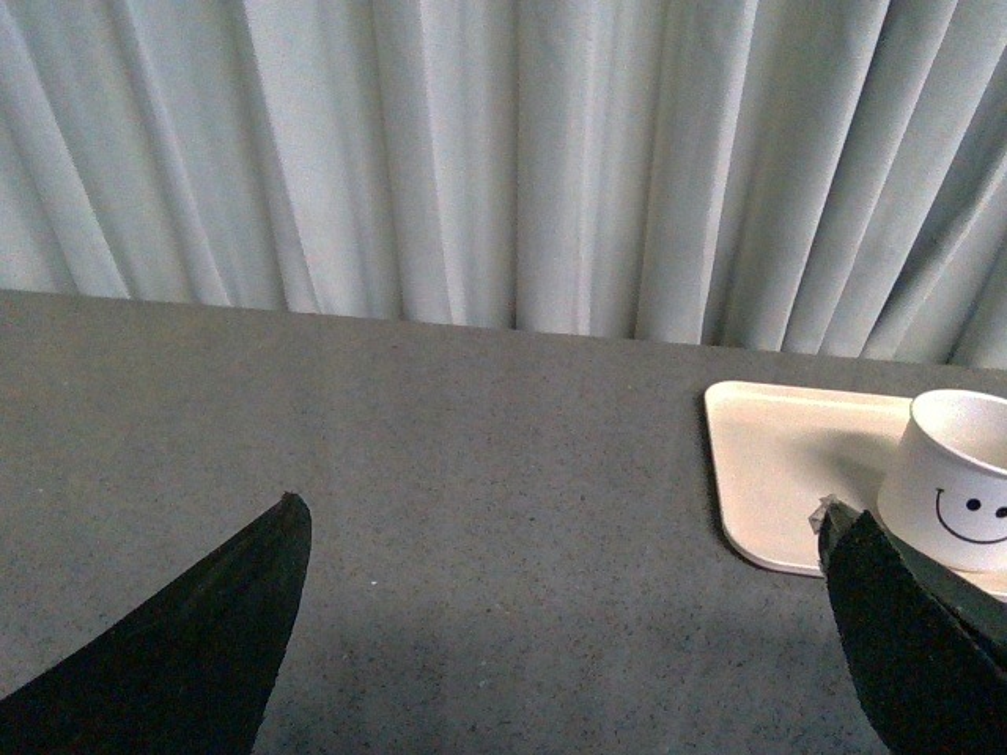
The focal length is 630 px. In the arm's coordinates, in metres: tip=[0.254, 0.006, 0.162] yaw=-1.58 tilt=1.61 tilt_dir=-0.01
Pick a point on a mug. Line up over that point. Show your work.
Mug: at (941, 499)
Spot straight below the gripper: below the image
Offset right in the image ≈ 0.255 m
Offset up in the image ≈ 0.215 m
Image right, in the arm's axes = (cos(yaw), sin(yaw)) = (cos(-1.58), sin(-1.58)) = (-0.009, -1.000)
Image up, in the arm's axes = (-sin(yaw), cos(yaw)) = (1.000, -0.009)
Move = offset right × image right + offset up × image up = 0.255 × (-0.009, -1.000) + 0.215 × (1.000, -0.009) = (0.213, -0.257) m
New position = tip + move = (0.254, 0.006) + (0.213, -0.257) = (0.467, -0.251) m
Distance to move = √(0.213² + (-0.257)²) = 0.334 m
Lined up already (within 0.02 m)? 0.334 ≥ 0.02, so no
